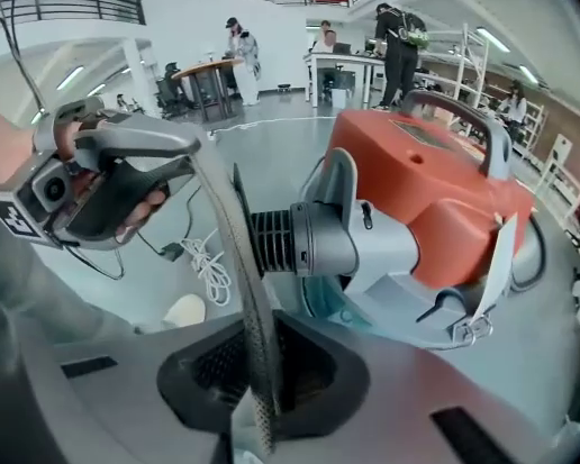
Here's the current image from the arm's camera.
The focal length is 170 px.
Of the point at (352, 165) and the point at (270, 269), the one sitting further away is the point at (270, 269).
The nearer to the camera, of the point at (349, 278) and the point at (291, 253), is the point at (291, 253).
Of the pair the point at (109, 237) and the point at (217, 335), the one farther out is the point at (109, 237).
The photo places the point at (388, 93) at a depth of 177.4 cm.
